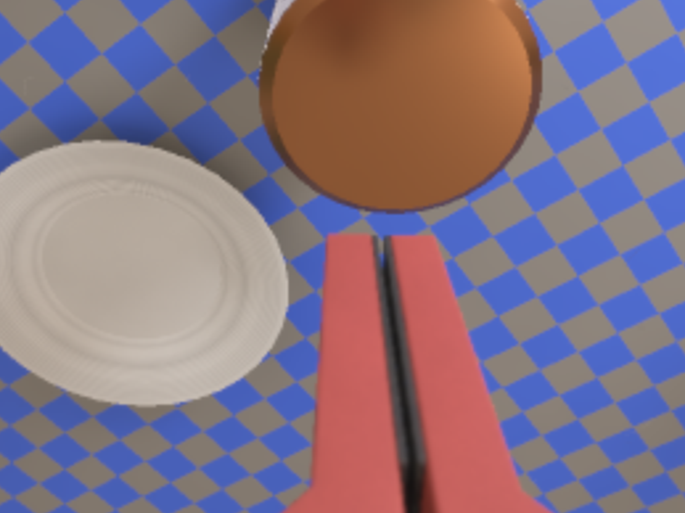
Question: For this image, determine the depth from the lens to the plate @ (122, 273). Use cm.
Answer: 33.0 centimetres

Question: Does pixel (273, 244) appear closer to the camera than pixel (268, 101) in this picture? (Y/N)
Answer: N

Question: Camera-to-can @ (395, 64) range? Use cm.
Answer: 16.0 centimetres

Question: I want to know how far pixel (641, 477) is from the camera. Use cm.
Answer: 43.2 centimetres

